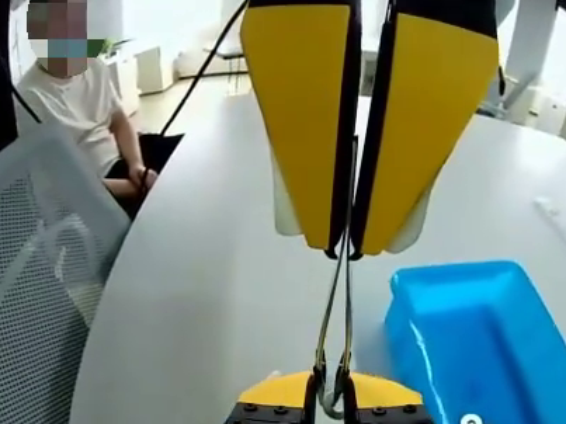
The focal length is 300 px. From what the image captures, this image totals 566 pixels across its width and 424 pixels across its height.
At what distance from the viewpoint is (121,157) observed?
33.78 inches

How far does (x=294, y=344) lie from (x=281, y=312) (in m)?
0.030

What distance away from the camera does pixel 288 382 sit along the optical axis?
3.58 inches

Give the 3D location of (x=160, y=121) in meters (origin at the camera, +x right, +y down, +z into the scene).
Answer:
(-1.235, -0.907, 2.698)

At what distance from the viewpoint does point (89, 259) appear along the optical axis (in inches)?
10.15

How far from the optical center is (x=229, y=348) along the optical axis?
0.646ft

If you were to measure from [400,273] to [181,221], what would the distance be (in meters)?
0.233

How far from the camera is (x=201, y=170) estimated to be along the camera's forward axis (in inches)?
15.84

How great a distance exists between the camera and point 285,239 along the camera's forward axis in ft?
0.947

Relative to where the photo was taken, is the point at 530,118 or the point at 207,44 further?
the point at 207,44

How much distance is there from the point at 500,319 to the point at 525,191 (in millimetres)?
314

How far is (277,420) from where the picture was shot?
2.67 inches

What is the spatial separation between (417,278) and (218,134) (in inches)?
16.66

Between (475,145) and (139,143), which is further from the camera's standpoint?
(139,143)

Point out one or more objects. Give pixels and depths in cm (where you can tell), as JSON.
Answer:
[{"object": "metal tweezers", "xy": [337, 310]}, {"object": "white desk", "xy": [197, 305], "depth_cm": 22.8}]

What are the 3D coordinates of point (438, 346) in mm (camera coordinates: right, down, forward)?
(116, 101, 185)

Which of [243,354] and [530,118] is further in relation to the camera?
[530,118]

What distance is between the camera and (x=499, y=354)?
16.9 centimetres
